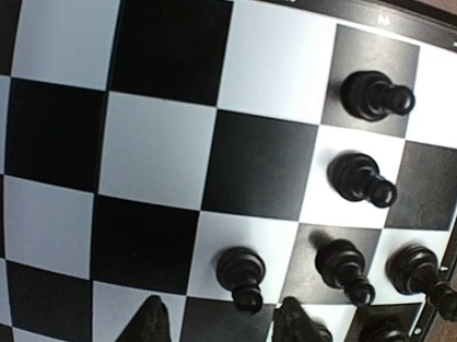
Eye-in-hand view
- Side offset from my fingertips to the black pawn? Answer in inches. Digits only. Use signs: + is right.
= 0.2
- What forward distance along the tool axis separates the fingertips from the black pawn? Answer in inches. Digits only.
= 0.5
